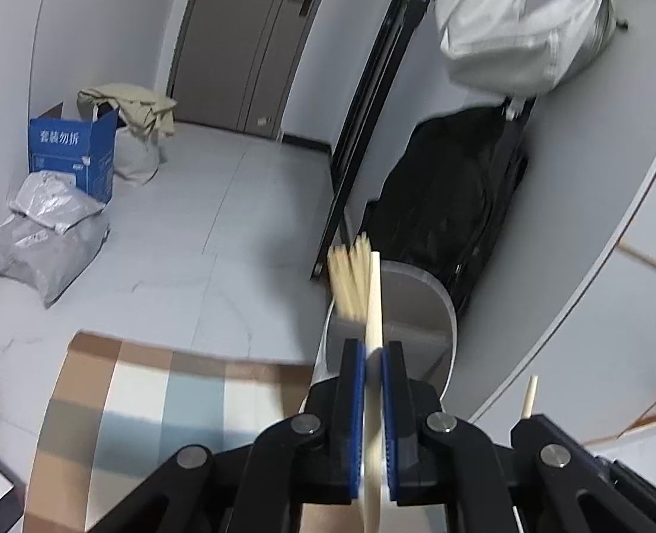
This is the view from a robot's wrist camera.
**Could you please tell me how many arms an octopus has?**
An octopus has eight arms.

**Given 57 centimetres, is the spot at pixel <419, 328> nearer the camera than that?**
yes

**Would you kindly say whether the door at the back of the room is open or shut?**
The door appears to be shut.

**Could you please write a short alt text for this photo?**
A black gripper with blue pads holds a pale wooden stick above a checked surface in a white-tiled room.

**Give me the depth of pixel <253, 465>.**
6.2 centimetres

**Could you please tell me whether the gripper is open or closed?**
Nearly closed, around a pale stick.

**is pixel <340, 315> behind pixel <140, 158> depth-wise**
no

**Which sits closer to the camera, the checked cloth at pixel <146, 417> or the pale chopstick at pixel <374, 287>, in this frame?**
the pale chopstick

